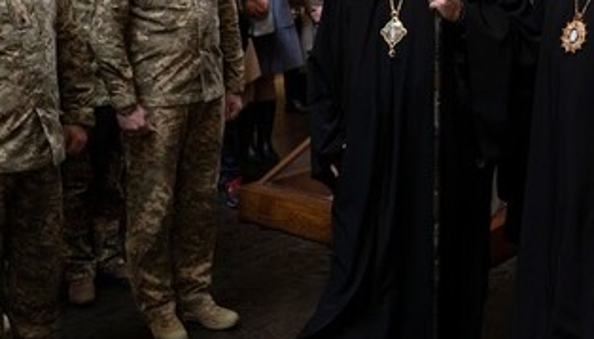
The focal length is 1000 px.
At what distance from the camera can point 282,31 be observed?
7.76 metres

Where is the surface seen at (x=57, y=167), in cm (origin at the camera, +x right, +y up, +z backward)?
(-94, 1, -390)

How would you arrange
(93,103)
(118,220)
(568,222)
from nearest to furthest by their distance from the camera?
(568,222) → (93,103) → (118,220)

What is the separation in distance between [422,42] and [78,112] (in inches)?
56.0

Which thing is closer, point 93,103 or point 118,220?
point 93,103

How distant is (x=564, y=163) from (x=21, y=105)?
77.3 inches

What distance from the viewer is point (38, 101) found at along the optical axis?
3731 mm

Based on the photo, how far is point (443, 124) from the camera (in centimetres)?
384

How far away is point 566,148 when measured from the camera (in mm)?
3540

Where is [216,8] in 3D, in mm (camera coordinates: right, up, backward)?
(-375, 749, -4640)

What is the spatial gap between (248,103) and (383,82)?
3.77m

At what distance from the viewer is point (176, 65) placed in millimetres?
4355

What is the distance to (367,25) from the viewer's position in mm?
3928

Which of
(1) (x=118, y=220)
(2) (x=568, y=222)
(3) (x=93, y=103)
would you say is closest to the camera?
(2) (x=568, y=222)

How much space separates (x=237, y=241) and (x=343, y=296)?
2.14 metres

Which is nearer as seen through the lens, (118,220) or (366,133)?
(366,133)

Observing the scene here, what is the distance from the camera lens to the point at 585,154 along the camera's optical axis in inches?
137

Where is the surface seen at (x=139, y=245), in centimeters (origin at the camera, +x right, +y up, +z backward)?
(-71, -34, -447)

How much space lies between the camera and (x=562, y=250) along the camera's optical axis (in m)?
3.56

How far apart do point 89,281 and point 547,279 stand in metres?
2.45

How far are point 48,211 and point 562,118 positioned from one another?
1949 mm

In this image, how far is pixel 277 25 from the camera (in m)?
7.73
